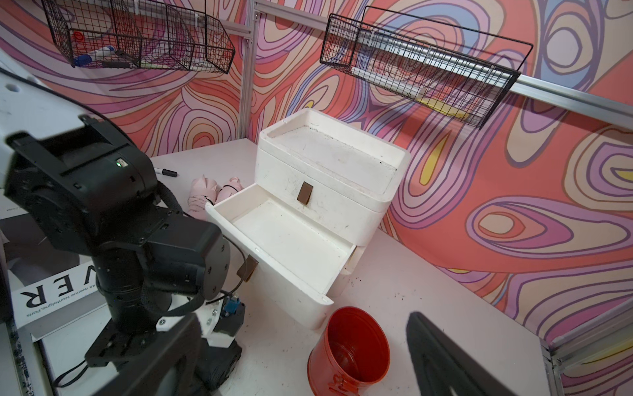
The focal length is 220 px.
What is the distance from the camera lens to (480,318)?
54.5 cm

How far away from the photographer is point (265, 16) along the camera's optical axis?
792mm

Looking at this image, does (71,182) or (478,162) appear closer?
(71,182)

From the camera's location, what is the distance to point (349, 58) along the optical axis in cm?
67.4

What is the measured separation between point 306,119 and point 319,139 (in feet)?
0.244

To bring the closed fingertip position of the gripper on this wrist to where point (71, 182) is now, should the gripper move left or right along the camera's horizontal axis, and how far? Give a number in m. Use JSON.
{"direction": "left", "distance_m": 0.168}

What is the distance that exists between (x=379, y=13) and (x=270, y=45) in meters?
0.407

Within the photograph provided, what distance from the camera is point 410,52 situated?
0.543 metres

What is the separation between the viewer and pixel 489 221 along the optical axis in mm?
575

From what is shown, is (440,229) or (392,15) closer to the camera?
(392,15)

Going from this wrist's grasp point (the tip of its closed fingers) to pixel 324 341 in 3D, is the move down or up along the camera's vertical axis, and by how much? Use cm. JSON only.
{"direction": "down", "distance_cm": 14.3}

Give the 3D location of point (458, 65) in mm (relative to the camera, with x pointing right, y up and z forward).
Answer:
(341, 275, 495)

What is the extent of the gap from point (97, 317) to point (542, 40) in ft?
3.085

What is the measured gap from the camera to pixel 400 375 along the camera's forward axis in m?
0.403

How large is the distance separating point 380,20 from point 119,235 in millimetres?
722

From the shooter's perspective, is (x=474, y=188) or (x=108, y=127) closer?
(x=108, y=127)

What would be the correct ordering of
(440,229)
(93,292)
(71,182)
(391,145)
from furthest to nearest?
1. (440,229)
2. (391,145)
3. (93,292)
4. (71,182)

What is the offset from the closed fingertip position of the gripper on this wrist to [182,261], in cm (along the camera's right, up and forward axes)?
(-10.9, -0.2, 10.1)

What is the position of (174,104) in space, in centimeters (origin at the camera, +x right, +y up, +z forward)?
(-44.9, 29.7, 76.0)

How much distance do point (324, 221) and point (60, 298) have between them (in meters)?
0.423

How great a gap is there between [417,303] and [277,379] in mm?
365

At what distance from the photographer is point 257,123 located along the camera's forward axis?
3.242 ft

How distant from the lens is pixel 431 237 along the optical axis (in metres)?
0.673

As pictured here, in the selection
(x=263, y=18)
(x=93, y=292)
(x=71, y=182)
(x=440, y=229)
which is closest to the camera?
(x=71, y=182)

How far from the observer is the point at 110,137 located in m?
0.195

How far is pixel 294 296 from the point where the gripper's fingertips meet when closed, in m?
0.259

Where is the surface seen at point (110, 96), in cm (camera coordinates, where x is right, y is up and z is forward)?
(-54.5, 26.4, 61.9)
